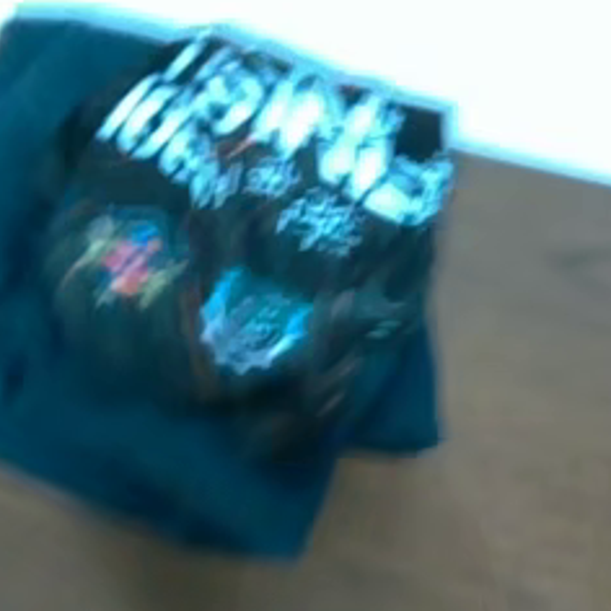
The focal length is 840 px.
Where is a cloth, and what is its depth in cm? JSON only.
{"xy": [161, 327], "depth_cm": 39.0}
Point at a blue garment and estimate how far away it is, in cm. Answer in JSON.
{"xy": [161, 456], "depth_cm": 41.6}
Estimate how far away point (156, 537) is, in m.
0.415
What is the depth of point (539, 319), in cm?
55.6
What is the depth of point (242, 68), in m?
0.453
